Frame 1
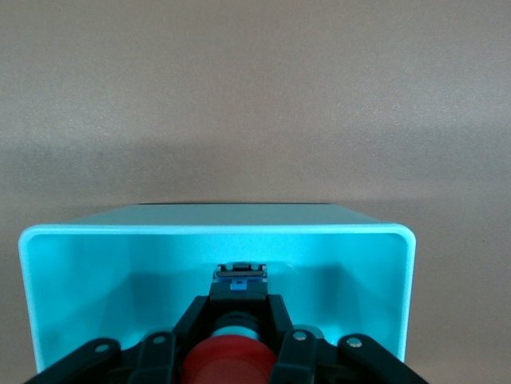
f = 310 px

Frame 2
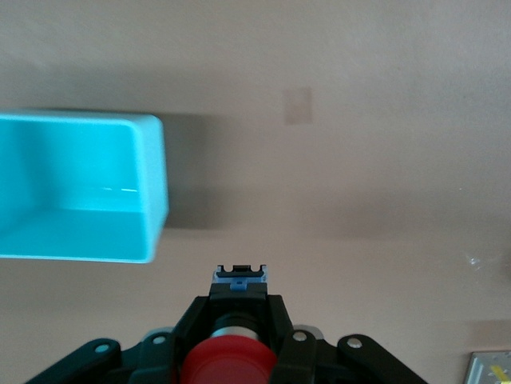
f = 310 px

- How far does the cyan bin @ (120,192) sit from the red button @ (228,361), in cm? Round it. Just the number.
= 23
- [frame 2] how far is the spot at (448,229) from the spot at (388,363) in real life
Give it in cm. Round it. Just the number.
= 26
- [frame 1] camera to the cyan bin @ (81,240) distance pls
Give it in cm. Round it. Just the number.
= 14
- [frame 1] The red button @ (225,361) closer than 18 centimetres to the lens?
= yes
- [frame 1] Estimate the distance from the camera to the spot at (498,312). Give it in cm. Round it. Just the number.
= 20
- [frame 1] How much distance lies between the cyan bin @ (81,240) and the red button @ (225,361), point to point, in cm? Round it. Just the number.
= 9
